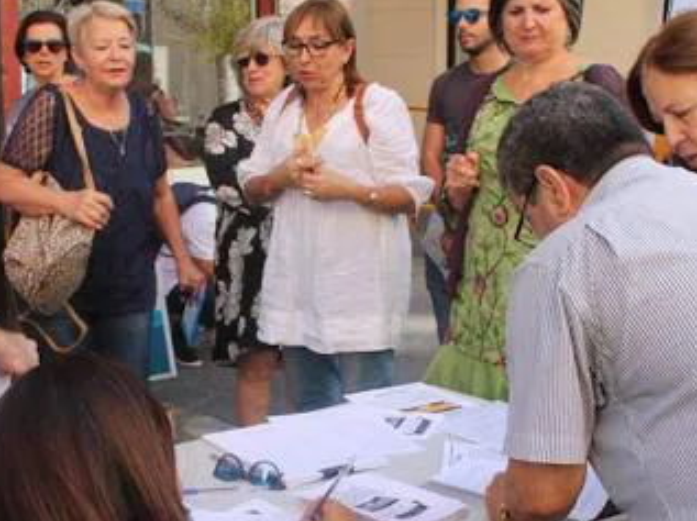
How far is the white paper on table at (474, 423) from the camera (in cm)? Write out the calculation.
Endpoints: (442, 426), (506, 426)
True size: about 14.8 cm
Size in pixels = 506 - 442 = 64 px
Focal length: about 1100 px
Depth = focal length * true size / size in pixels = 1100 * 14.8 / 64 = 254.4 cm
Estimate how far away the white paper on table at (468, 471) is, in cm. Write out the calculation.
Endpoints: (442, 449), (504, 468)
True size: about 13.1 cm
Size in pixels = sqrt((504 - 442)^2 + (468 - 449)^2) = 65 px
Depth = focal length * true size / size in pixels = 1100 * 13.1 / 65 = 221.7 cm
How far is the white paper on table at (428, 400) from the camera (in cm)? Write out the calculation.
Endpoints: (353, 393), (492, 403)
True size: about 34.5 cm
Size in pixels = sqrt((492 - 353)^2 + (403 - 393)^2) = 139 px
Depth = focal length * true size / size in pixels = 1100 * 34.5 / 139 = 273.0 cm
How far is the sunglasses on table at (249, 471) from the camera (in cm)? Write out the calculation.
Endpoints: (213, 469), (286, 483)
True size: about 14.5 cm
Size in pixels = sqrt((286 - 213)^2 + (483 - 469)^2) = 74 px
Depth = focal length * true size / size in pixels = 1100 * 14.5 / 74 = 215.5 cm
